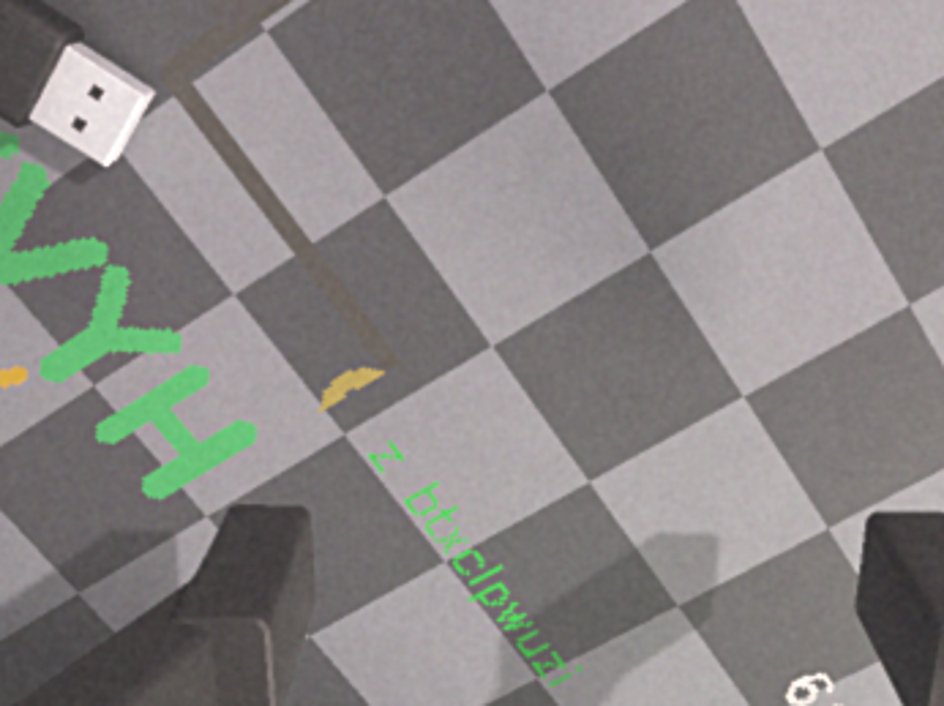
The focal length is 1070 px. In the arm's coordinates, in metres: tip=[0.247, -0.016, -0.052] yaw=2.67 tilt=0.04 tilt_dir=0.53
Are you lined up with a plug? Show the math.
Plug: at (25, 61)
Spot straight below the gripper: (580, 460)
Offset right in the image ≈ -0.076 m
Offset up in the image ≈ 0.063 m
Image right, in the arm's axes = (cos(yaw), sin(yaw)) = (cos(2.67), sin(2.67)) = (-0.891, 0.454)
Image up, in the arm's axes = (-sin(yaw), cos(yaw)) = (-0.454, -0.891)
Move = offset right × image right + offset up × image up = -0.076 × (-0.891, 0.454) + 0.063 × (-0.454, -0.891) = (0.039, -0.091) m
Goal = tip + move = (0.247, -0.016) + (0.039, -0.091) = (0.286, -0.107) m
Length of the move = √(0.039² + (-0.091)²) = 0.099 m
Lined up (within 0.02 m)? 0.099 ≥ 0.02, so no
